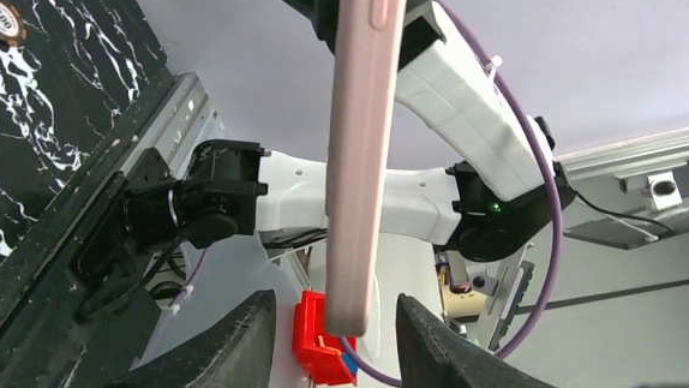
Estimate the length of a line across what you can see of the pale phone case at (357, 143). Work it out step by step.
Actual size: about 1.4 cm
Endpoints: (328, 141), (388, 146)
Apparent size = sqrt((388 - 328)^2 + (146 - 141)^2) = 60 px
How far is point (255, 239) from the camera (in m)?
0.771
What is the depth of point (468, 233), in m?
0.445
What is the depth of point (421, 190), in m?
0.453
